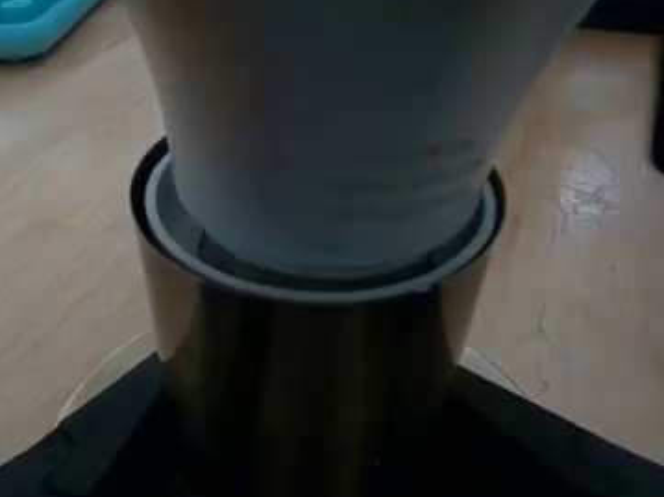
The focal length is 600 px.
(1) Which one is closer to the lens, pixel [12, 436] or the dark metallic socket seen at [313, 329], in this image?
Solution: dark metallic socket seen at [313, 329]
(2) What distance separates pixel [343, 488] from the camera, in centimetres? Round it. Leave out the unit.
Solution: 8
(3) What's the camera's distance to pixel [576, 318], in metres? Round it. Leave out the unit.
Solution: 0.15
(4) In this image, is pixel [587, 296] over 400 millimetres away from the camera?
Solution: No
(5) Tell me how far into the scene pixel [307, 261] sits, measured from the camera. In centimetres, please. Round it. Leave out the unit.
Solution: 6
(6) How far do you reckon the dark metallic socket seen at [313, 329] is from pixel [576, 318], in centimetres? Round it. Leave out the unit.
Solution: 11
